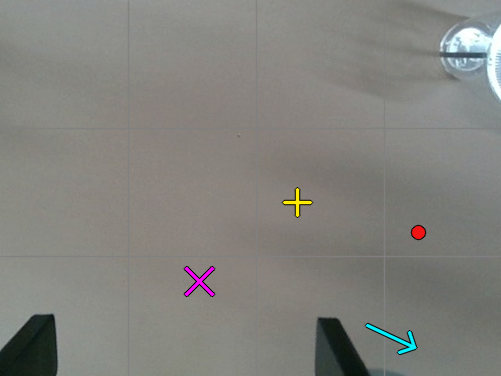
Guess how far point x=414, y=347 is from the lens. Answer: 60.5 cm
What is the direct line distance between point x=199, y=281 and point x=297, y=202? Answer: 16.4 cm
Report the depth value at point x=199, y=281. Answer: 57.6 cm
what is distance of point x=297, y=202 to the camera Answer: 53.8 cm
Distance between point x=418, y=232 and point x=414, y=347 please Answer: 16.5 cm
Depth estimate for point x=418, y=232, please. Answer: 55.0 cm
